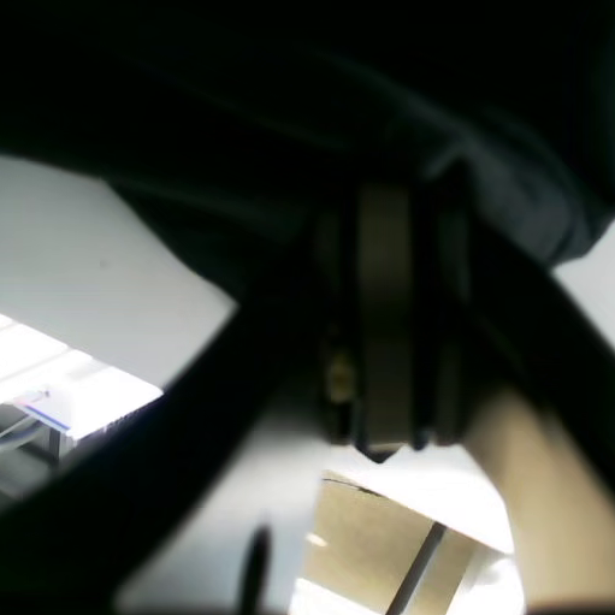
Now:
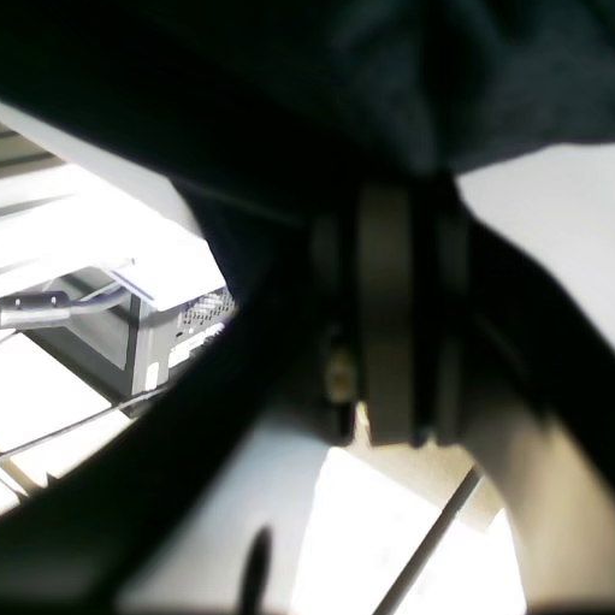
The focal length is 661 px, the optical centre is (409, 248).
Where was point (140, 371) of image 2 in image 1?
hidden
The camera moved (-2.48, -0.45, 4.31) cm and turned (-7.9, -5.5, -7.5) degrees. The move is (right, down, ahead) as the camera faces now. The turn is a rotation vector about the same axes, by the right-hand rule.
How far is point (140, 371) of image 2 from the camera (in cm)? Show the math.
Same point in image 1: hidden, so can't triangulate
Depth by eye ≈ 76.1 cm
